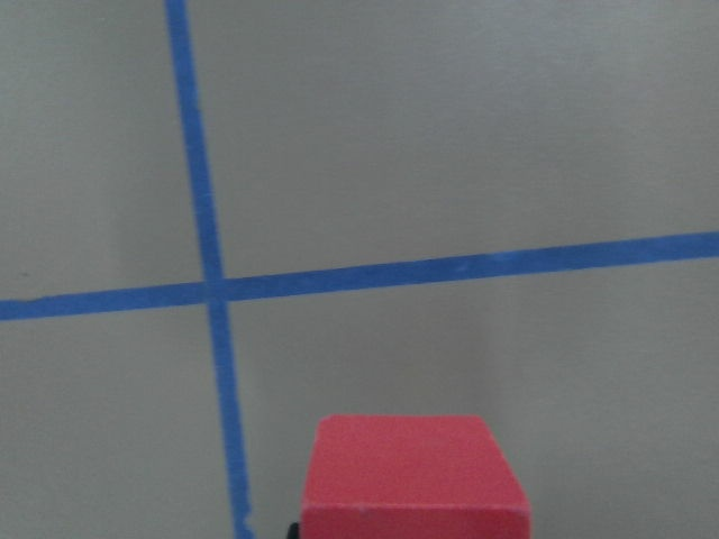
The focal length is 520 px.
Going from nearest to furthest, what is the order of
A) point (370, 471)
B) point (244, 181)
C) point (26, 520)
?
point (370, 471), point (244, 181), point (26, 520)

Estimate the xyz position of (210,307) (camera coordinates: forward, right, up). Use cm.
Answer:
(23.4, -6.7, -1.8)

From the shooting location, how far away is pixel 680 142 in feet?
0.657

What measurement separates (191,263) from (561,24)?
0.185m

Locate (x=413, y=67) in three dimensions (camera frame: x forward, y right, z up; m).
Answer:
(0.215, 0.023, 0.083)

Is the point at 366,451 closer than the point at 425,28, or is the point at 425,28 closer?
the point at 366,451

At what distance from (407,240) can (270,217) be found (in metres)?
0.061

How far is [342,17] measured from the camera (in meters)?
0.219

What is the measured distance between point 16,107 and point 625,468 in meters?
0.316

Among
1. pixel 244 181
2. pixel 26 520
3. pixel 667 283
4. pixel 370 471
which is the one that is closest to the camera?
pixel 370 471

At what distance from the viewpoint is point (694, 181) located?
20.0 centimetres

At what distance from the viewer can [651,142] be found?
0.202 m

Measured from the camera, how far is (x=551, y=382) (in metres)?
0.212

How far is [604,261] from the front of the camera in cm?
20.7

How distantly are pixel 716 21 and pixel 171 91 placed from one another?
224 millimetres

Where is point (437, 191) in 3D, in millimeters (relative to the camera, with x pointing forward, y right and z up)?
(216, 32, 32)

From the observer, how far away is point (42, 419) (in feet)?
0.820

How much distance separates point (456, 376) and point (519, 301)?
0.041 metres

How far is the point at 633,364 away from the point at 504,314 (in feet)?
0.175

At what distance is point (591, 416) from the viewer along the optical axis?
0.689 ft

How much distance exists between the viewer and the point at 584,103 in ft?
0.674

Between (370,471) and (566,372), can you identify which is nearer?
(370,471)

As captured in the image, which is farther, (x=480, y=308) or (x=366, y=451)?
(x=480, y=308)
